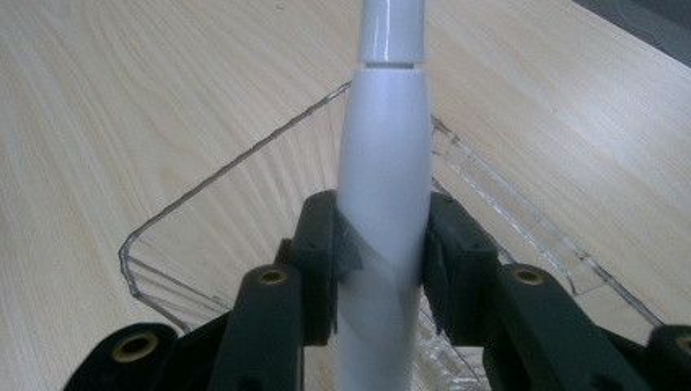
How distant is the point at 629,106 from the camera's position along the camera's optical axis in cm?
24.9

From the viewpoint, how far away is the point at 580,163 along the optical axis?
0.229 meters

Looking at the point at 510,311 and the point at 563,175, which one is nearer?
the point at 510,311

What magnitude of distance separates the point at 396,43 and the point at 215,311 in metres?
0.164

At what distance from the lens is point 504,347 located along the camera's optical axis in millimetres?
68

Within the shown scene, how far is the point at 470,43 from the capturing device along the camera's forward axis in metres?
0.283

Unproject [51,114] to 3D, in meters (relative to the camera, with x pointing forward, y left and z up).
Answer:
(0.253, 0.211, 0.059)

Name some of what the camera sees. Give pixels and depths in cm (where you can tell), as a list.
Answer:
- clear plastic box (202, 202)
- white electric toothbrush (383, 188): 8.4 cm

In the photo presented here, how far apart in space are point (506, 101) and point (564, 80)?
2.06 inches

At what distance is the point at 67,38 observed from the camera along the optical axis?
29.2cm

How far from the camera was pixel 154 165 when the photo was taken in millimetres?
231

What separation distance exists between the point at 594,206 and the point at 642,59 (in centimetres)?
14.7

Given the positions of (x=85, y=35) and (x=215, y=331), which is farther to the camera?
(x=85, y=35)

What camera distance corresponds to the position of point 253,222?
210 mm

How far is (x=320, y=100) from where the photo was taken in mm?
257

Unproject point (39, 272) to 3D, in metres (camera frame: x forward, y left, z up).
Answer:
(0.197, 0.171, -0.043)

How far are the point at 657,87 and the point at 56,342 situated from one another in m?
0.416
